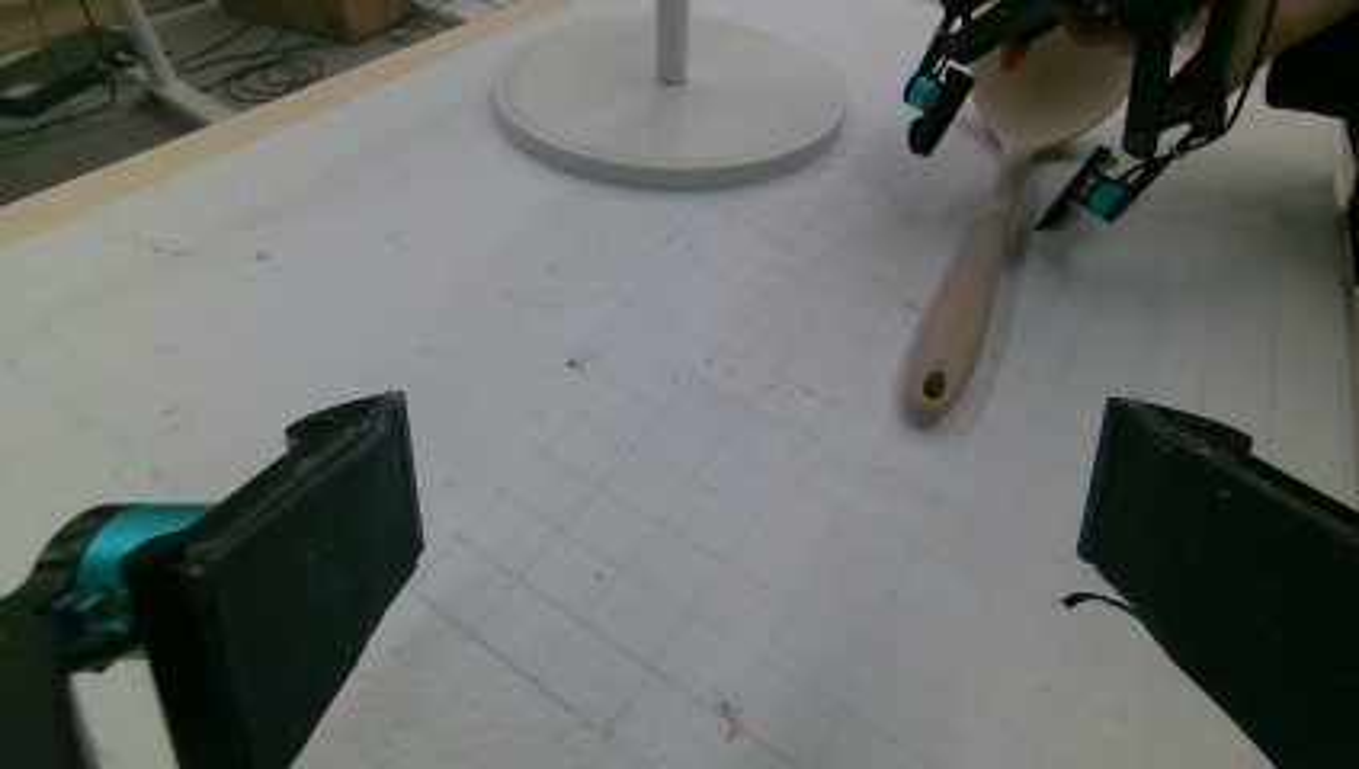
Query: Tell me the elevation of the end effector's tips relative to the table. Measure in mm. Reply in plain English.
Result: The tool tip's height over the table is 99 mm.
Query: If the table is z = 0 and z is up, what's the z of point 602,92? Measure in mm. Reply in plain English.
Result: Point 602,92 is 17 mm above the table.
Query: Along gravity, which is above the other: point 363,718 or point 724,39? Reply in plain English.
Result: The one that's higher is point 724,39.
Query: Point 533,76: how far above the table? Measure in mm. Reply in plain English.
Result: Measured up from the table, point 533,76 is at 17 mm.
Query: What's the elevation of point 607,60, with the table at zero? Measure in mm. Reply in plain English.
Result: Measured up from the table, point 607,60 is at 20 mm.
